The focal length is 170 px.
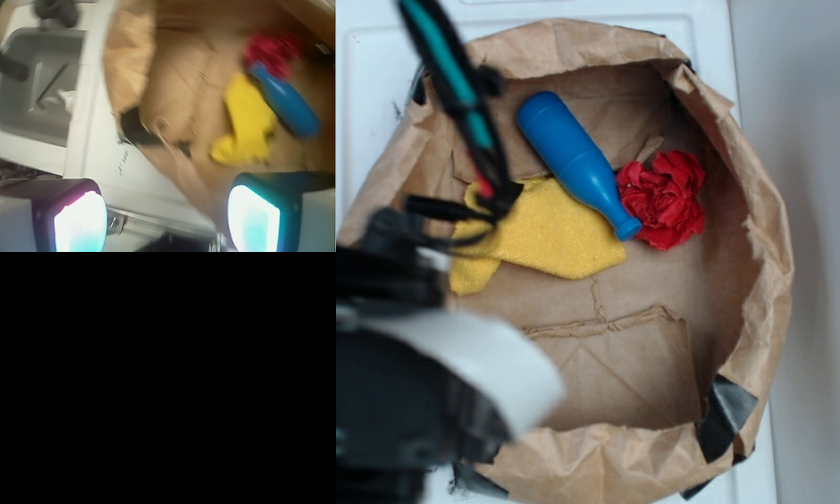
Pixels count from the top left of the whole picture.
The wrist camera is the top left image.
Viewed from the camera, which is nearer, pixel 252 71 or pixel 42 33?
pixel 252 71

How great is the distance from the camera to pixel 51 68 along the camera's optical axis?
36.0cm

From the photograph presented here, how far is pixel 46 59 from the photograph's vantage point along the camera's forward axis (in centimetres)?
36.3

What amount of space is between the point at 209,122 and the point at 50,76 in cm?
34.4

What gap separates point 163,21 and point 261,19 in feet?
0.415

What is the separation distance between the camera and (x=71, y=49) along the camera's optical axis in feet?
1.159

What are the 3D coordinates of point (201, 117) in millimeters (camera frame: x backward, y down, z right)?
(-243, -16, 59)

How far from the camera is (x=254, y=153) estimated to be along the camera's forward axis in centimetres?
20.8

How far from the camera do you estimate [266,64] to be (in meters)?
0.209

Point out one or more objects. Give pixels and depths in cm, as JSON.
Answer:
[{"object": "bottle", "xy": [288, 102], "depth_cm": 19.6}]

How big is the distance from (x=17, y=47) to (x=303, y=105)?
55.9 cm

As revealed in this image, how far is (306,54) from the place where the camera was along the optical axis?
8.65 inches

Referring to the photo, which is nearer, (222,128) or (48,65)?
(222,128)

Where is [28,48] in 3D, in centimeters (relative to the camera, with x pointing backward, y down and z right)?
(-36.7, -18.3, -30.0)

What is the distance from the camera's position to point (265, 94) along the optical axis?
214 mm

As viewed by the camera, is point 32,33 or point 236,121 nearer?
point 236,121

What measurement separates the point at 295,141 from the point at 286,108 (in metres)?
0.049

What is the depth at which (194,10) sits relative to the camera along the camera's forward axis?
20.8cm
